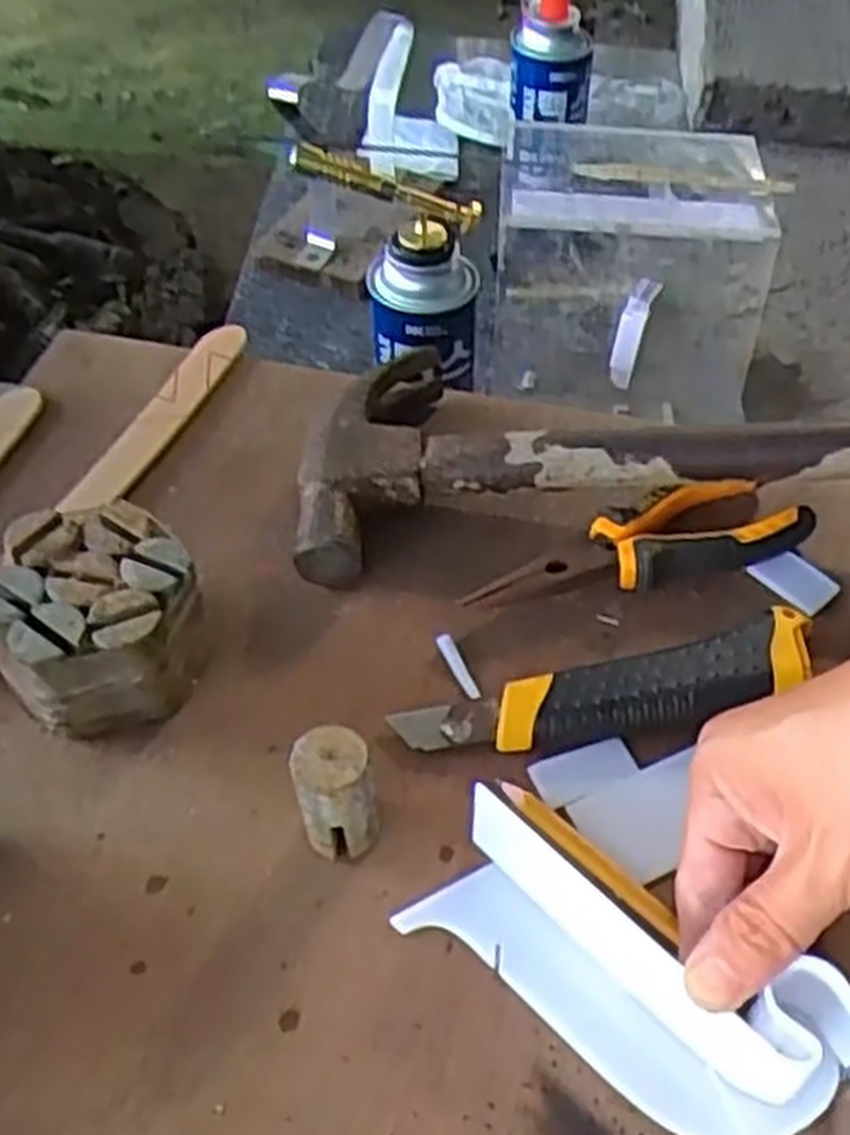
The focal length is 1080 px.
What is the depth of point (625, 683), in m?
0.408
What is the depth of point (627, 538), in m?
0.456
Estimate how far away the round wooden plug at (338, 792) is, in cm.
36.4
